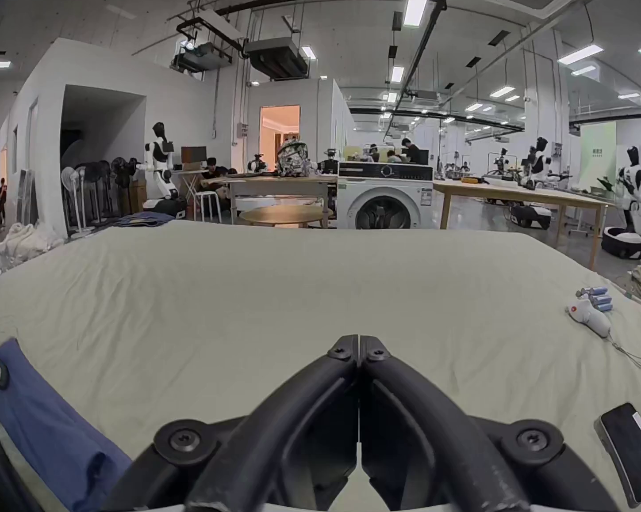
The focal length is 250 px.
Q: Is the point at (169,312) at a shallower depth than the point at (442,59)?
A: yes
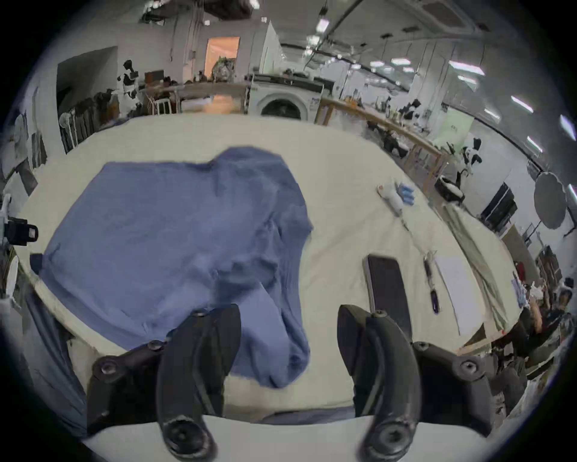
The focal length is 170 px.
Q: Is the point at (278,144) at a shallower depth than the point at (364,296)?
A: no
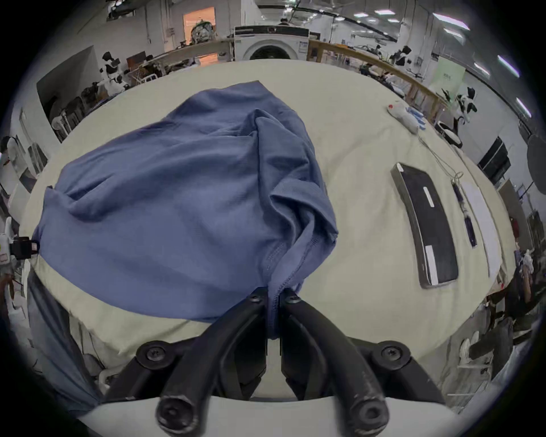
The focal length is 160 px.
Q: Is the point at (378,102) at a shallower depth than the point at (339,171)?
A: no
